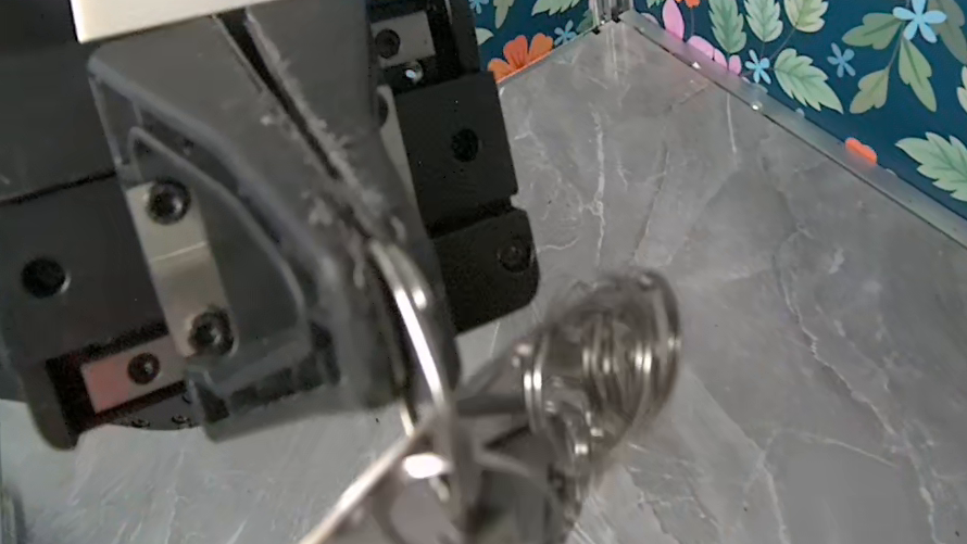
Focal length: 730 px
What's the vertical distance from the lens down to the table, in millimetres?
468 mm

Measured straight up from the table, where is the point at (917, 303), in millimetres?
0 mm

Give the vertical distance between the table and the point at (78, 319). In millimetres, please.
383 mm

